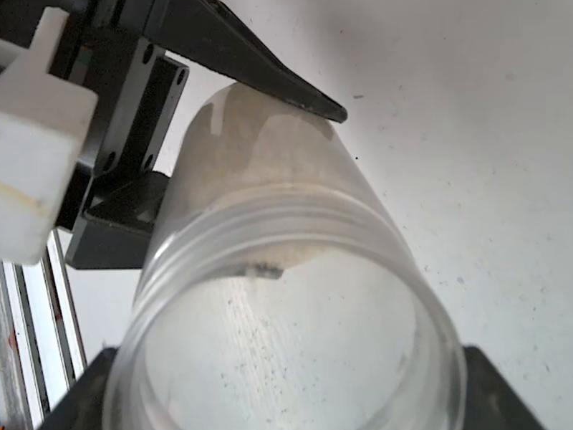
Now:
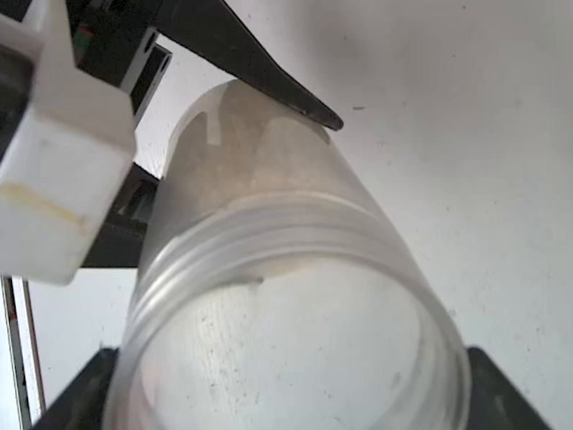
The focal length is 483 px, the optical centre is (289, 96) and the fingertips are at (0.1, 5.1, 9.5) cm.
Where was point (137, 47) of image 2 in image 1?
[133, 58]
